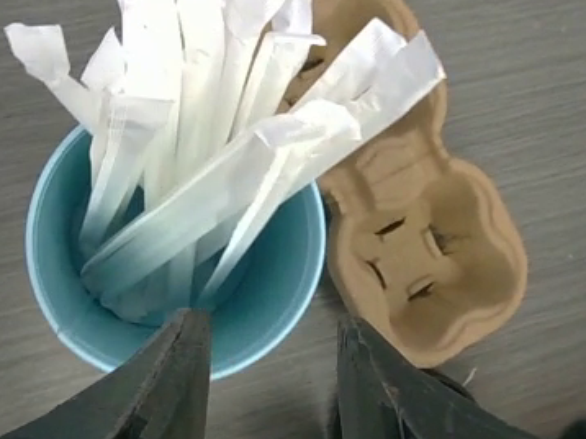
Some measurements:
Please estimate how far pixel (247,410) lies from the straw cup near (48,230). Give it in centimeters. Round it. 20 cm
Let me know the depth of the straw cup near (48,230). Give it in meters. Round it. 0.23 m
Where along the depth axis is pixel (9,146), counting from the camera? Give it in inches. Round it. 14 in
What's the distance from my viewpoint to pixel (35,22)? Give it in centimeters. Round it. 36 cm
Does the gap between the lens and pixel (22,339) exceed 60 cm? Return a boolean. false
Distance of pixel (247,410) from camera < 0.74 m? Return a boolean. true
